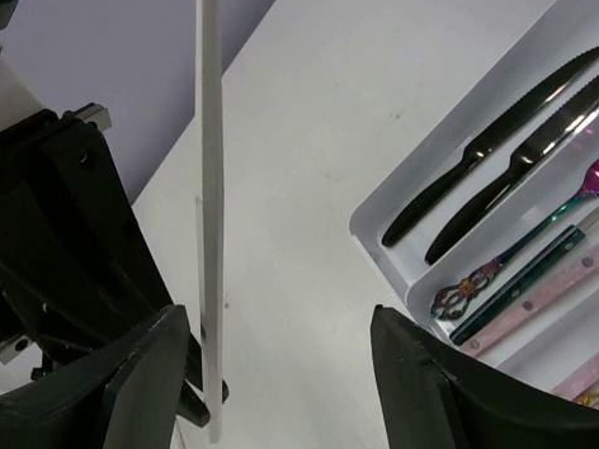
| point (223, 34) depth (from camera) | 68.7 centimetres |
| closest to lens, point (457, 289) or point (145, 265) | point (145, 265) |
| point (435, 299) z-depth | 39.0 centimetres |
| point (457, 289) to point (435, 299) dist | 1.8 centimetres |
